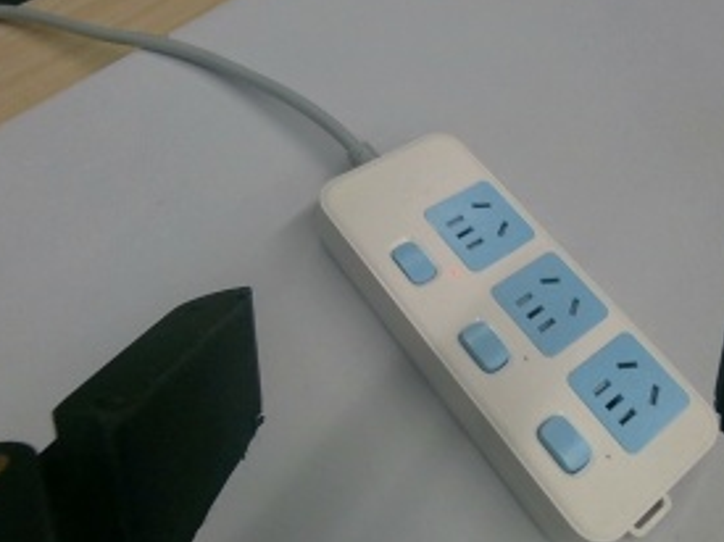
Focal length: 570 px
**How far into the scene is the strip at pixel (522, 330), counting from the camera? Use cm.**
20.2 cm

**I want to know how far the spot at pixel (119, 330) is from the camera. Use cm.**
23.2 cm

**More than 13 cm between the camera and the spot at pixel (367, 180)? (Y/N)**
Y

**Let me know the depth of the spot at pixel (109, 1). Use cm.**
36.0 cm

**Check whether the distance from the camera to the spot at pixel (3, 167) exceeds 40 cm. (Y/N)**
N

